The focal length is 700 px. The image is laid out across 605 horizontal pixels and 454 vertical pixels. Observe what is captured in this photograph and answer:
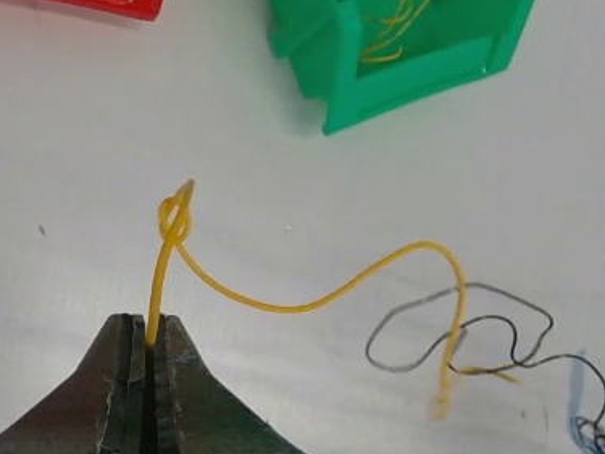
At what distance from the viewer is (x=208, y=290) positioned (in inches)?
14.87

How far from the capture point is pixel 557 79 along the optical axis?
19.03 inches

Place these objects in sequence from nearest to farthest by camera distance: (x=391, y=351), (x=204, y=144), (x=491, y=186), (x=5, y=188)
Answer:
(x=5, y=188) < (x=204, y=144) < (x=391, y=351) < (x=491, y=186)

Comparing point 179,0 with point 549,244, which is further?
point 549,244

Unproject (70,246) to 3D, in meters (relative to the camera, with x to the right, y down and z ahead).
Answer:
(-0.121, 0.010, 0.350)

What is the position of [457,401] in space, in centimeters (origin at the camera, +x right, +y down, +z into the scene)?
(8.6, 10.1, 43.2)

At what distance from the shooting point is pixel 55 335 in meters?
0.343

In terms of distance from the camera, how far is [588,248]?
48.0cm

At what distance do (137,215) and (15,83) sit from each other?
9.4 centimetres

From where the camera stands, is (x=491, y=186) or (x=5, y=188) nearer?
(x=5, y=188)

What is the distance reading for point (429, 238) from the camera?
43.5cm

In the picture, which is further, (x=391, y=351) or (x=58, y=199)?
(x=391, y=351)

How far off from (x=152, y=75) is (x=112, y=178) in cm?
6.2

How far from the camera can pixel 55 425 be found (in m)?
0.081

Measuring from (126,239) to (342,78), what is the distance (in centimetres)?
13.6

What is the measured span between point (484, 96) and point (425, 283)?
0.402ft

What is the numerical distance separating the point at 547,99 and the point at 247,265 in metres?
0.225

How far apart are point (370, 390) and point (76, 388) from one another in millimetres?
330

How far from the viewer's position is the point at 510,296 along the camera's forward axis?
0.453 metres

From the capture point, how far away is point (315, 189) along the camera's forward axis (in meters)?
0.408

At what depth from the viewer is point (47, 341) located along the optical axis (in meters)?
0.341

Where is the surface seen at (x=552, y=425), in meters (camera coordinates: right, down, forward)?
(0.146, 0.119, 0.456)

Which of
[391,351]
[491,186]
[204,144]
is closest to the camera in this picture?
[204,144]
